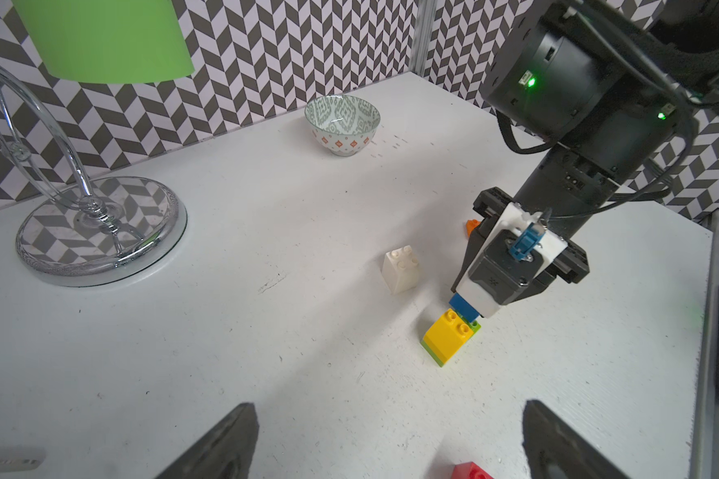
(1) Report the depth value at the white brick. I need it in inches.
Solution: about 11.3in
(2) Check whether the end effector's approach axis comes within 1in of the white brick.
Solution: no
